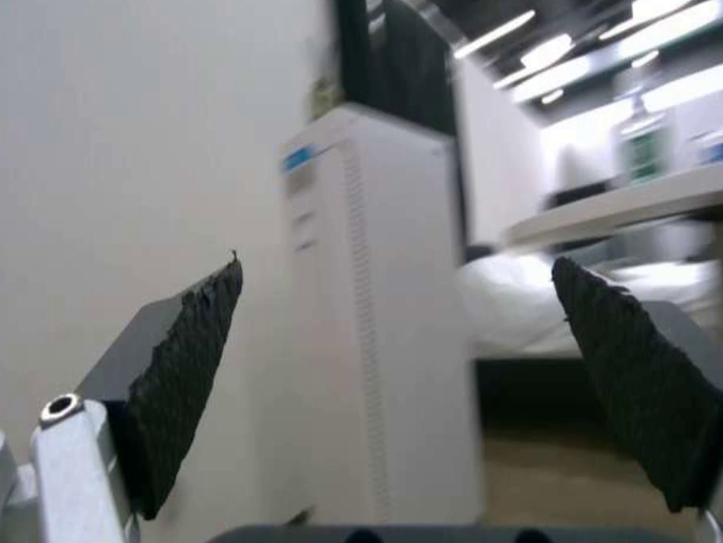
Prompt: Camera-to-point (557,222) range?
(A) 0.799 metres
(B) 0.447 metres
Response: B

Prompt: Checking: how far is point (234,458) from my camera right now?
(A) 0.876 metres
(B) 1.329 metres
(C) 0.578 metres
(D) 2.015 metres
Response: B

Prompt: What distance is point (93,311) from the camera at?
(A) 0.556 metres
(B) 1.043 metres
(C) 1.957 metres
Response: B

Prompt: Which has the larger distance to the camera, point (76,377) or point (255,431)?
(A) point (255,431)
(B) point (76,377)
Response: A

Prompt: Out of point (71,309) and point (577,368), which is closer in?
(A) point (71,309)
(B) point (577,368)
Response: A

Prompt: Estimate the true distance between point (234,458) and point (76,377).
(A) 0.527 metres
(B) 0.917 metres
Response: A

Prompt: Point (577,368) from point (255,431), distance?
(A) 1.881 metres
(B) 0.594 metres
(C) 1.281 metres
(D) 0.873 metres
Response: C

